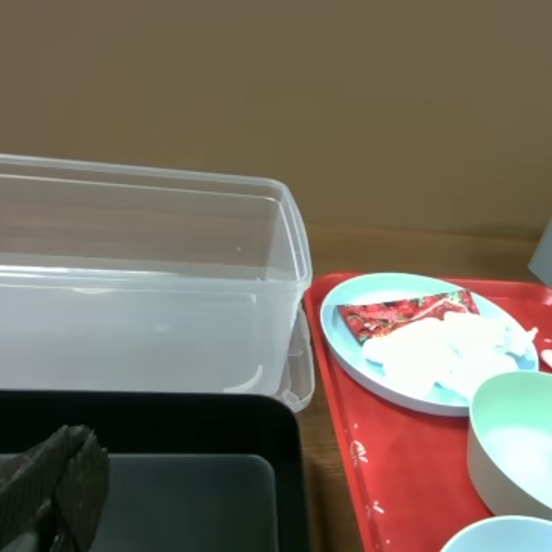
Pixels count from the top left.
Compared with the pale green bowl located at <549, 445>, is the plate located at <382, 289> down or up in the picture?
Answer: Up
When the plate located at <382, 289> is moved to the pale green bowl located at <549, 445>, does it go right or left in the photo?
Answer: Right
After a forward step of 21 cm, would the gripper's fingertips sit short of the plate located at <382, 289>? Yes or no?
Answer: Yes
